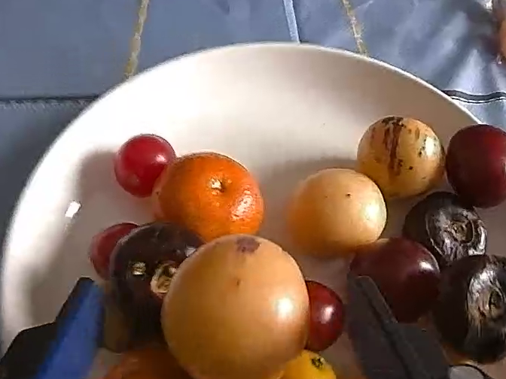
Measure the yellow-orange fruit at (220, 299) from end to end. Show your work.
Physical size ≈ 3.6 cm
Endpoints: (180, 266), (292, 359)
Size in pixels = √((292 − 180)² + (359 − 266)²) = 146 px
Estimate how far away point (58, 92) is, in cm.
27.6
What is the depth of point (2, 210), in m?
0.23
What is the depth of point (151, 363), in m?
0.14
